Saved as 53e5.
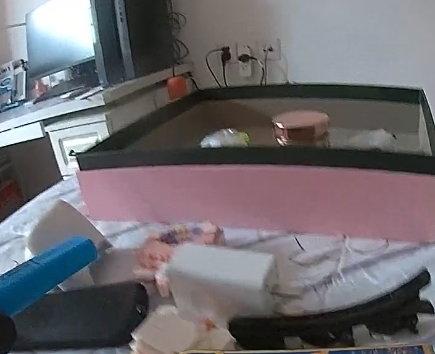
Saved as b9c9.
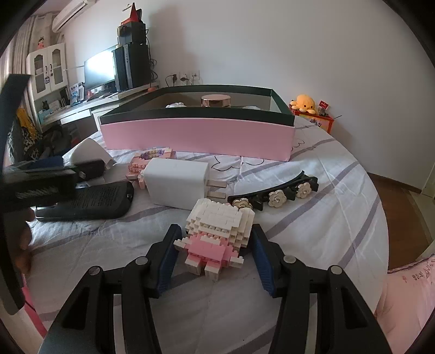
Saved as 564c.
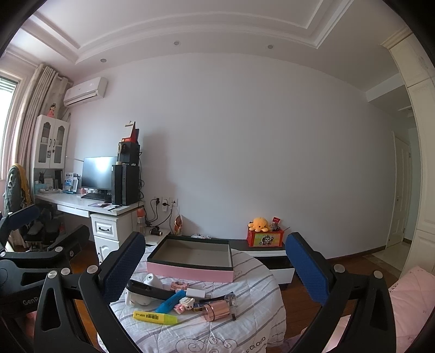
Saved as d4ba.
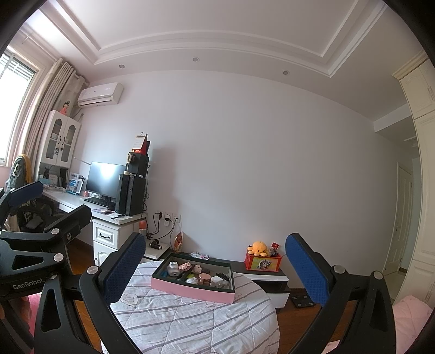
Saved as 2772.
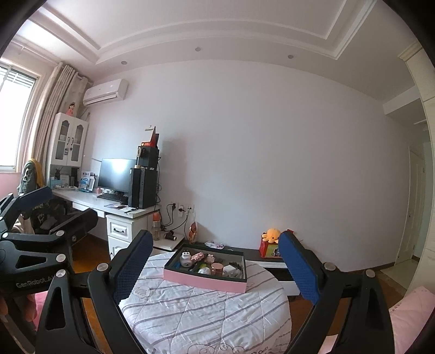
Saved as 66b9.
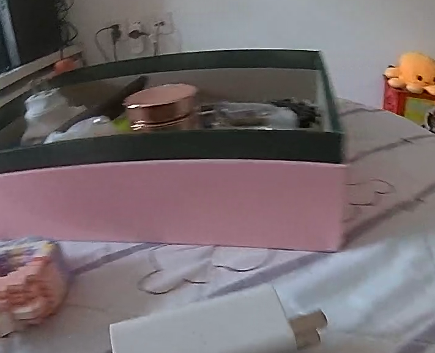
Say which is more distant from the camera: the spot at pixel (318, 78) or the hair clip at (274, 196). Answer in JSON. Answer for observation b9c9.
{"value": "spot at pixel (318, 78)"}
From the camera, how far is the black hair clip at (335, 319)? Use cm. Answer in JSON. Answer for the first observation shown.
{"value_cm": 14.6}
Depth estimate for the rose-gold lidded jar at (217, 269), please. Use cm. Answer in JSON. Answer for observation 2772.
{"value_cm": 53.1}
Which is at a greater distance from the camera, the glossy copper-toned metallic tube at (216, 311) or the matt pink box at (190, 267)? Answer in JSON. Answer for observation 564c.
{"value": "matt pink box"}
